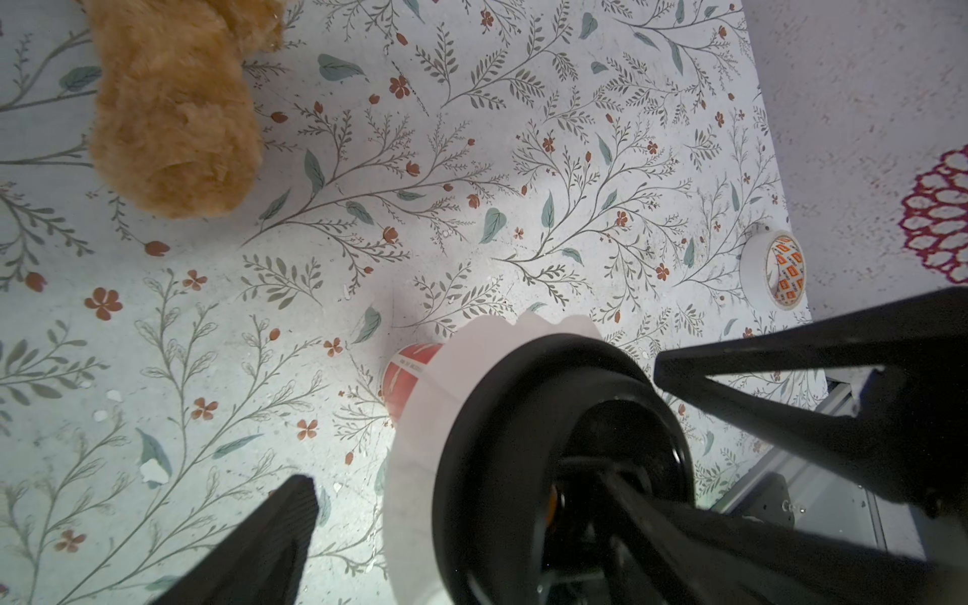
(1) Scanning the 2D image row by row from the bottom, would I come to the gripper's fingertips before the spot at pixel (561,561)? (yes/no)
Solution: No.
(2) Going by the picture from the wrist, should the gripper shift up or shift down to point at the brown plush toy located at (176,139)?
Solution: Direction: up.
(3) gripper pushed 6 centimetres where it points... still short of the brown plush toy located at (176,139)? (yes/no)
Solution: Yes.
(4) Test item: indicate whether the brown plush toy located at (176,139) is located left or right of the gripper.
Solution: Looks like left.
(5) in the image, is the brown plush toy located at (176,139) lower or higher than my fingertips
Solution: In the image, the brown plush toy located at (176,139) appears higher than the fingertips.
